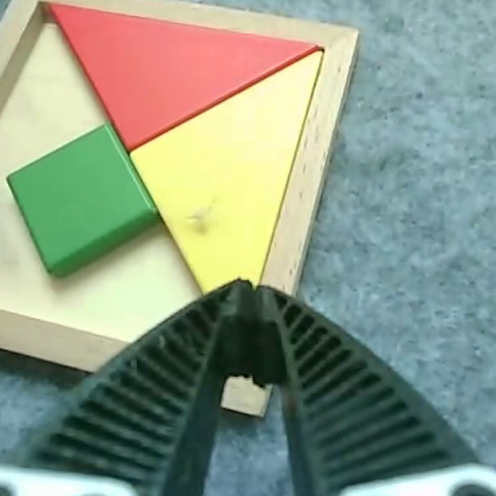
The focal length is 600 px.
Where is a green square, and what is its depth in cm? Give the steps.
Pixel: (83, 200)
Opposite edges: (28, 229), (136, 172)
Apparent size = √((136 - 28)² + (229 - 172)²) = 122 px
True size ≈ 3.4 cm
Distance = focal length × true size / apparent size = 600 × 3.4 / 122 = 16.7 cm
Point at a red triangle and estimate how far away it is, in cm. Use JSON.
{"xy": [158, 73], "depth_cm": 19.2}
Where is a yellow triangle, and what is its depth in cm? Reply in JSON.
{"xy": [215, 173], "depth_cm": 17.6}
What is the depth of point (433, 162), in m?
0.18
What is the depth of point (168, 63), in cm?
19.3
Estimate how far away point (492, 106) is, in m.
0.18
